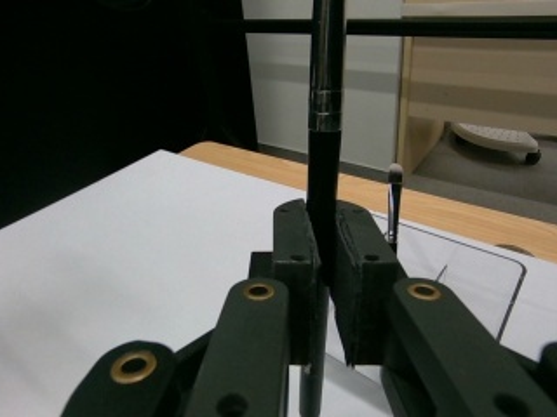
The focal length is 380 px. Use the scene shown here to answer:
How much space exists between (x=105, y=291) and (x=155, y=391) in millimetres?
369

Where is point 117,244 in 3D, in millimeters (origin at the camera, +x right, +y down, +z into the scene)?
(-188, 42, 445)

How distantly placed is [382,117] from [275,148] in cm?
57.3

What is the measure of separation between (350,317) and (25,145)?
1281mm

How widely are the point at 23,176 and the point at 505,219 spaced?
1.227 m

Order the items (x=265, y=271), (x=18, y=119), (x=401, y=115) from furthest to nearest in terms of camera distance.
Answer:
(x=401, y=115)
(x=18, y=119)
(x=265, y=271)

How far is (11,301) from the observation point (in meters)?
0.380

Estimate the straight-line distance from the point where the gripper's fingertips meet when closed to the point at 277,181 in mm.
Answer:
456

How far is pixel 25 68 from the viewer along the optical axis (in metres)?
1.057

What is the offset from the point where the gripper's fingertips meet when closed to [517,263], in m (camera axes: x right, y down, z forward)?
(0.127, 0.025, 0.102)

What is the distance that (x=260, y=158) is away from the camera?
2.101 feet

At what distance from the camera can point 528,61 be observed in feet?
3.733

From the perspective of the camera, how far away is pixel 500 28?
87.0cm

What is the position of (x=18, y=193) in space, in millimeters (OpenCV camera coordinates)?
(-765, -44, 1120)

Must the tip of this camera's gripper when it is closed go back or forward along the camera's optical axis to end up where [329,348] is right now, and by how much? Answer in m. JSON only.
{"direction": "forward", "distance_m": 0.172}

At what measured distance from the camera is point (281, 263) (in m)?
0.075

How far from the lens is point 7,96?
3.393ft

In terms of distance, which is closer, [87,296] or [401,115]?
[87,296]

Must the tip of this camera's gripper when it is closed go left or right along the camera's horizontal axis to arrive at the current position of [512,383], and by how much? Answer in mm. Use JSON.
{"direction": "right", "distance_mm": 19}

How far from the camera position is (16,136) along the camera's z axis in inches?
42.27

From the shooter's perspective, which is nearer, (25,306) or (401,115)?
(25,306)

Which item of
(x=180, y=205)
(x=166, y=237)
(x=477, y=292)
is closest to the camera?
(x=477, y=292)

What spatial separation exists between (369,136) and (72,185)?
1117 millimetres

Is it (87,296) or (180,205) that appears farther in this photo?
(180,205)

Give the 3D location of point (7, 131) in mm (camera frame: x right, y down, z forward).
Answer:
(-749, -215, 1053)

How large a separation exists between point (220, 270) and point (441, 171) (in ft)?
5.037

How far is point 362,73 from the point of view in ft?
4.697
